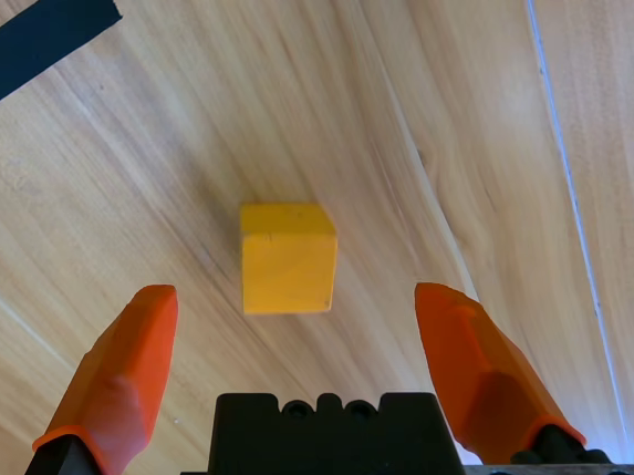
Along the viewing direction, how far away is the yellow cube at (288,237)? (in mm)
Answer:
177 millimeters.
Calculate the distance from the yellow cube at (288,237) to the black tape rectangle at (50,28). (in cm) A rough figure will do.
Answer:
13 centimeters or so.
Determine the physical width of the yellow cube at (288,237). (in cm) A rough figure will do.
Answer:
I'd put it at 4 centimeters.
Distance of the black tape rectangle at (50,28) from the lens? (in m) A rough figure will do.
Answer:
Around 0.17 meters.
